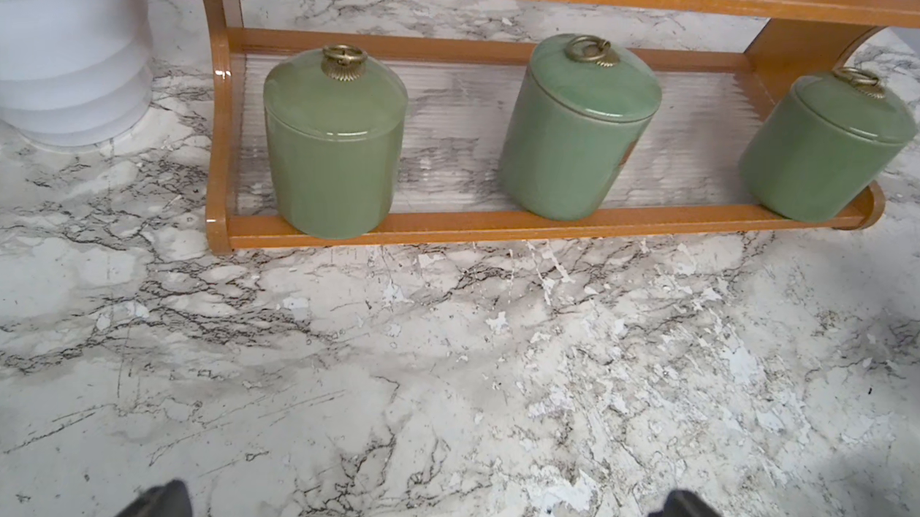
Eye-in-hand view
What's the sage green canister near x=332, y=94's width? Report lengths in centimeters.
7 cm
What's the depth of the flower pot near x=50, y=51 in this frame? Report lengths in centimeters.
26 cm
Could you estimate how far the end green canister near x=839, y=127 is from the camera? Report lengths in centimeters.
31 cm
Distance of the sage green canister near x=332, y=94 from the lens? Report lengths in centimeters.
24 cm
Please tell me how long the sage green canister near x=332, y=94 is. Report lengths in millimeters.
99 mm
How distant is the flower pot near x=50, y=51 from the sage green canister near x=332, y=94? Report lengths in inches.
6 in
